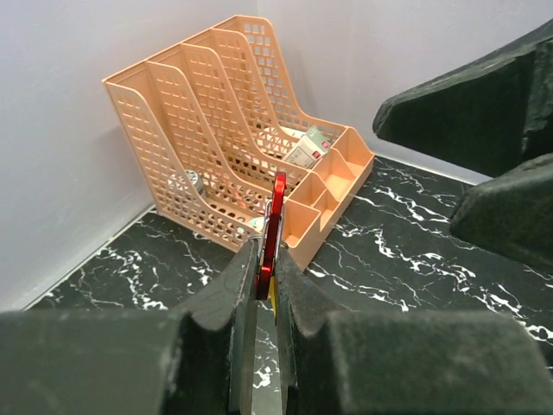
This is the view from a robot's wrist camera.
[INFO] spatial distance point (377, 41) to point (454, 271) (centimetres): 45.0
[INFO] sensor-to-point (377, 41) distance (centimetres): 65.3
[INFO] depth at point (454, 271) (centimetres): 53.4
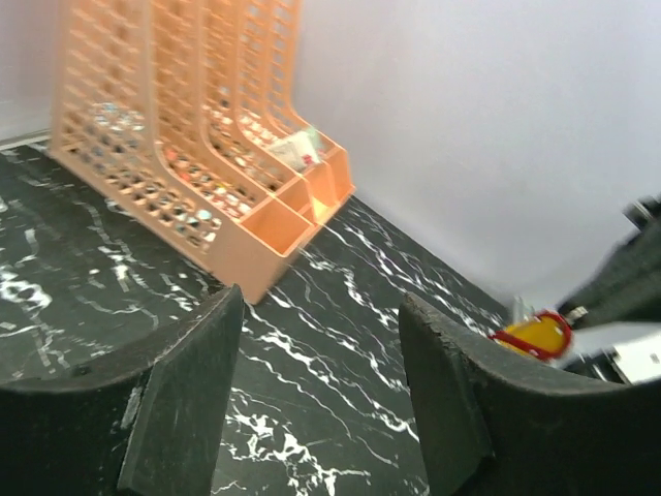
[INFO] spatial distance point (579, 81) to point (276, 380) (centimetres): 61.3
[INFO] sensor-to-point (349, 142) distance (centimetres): 79.3
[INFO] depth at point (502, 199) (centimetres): 72.3
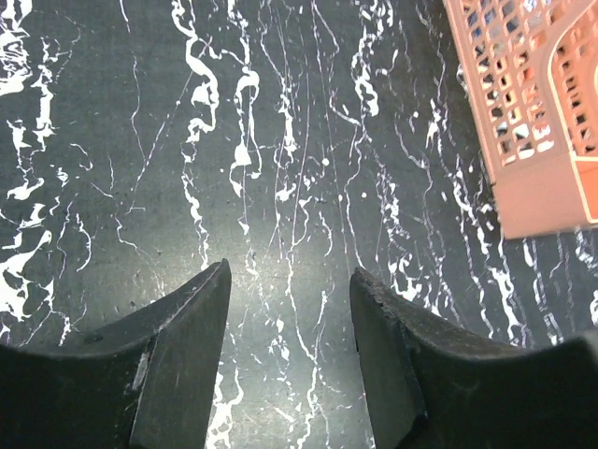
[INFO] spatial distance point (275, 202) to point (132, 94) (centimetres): 14.2
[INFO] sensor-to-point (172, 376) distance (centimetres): 8.2
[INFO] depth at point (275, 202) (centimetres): 31.3
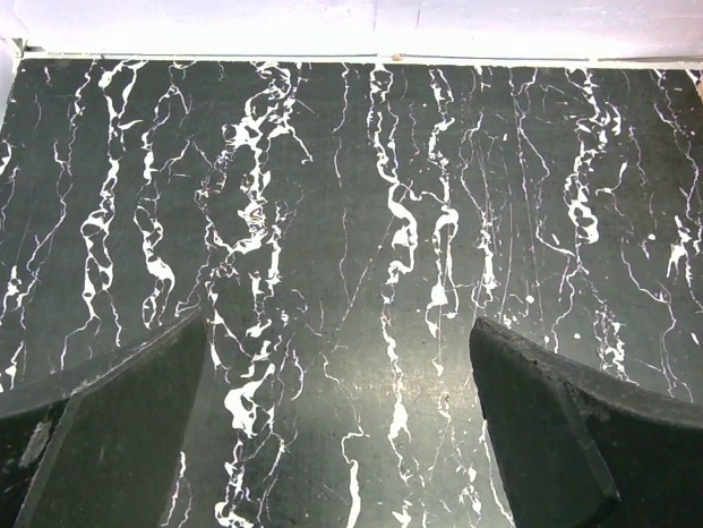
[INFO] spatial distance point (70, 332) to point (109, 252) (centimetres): 7.5
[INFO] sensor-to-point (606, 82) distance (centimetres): 47.0
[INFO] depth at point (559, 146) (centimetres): 44.1
